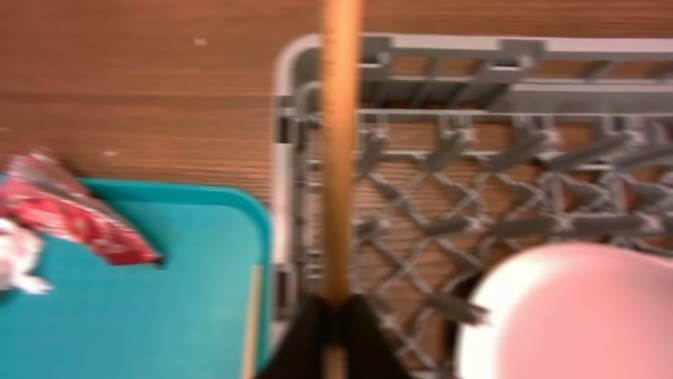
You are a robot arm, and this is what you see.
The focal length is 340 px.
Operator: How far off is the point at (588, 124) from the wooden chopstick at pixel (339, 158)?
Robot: 31.5 cm
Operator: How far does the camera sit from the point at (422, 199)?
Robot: 27.5 cm
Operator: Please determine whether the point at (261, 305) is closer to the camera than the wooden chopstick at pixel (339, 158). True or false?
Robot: False
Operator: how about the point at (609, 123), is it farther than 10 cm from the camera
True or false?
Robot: True
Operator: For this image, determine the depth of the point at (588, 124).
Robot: 29.1 cm
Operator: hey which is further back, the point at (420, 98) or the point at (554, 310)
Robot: The point at (420, 98)
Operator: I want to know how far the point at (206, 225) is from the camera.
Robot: 27.8 cm
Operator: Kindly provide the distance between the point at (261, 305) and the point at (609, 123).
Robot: 31.9 cm
